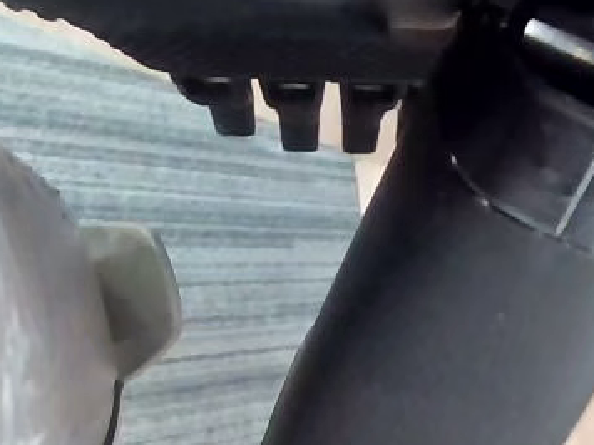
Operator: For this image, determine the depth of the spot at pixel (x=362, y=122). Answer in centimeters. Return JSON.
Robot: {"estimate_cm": 13.0}
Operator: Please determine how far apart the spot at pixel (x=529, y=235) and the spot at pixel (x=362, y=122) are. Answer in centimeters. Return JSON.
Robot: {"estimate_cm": 8.9}
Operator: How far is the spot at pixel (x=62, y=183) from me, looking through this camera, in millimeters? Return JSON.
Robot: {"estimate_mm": 445}
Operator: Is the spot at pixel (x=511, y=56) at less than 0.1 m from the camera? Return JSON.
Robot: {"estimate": true}
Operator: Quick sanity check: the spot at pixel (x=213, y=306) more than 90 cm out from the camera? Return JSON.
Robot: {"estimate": false}
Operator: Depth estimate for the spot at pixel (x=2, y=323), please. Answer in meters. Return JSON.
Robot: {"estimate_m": 0.082}
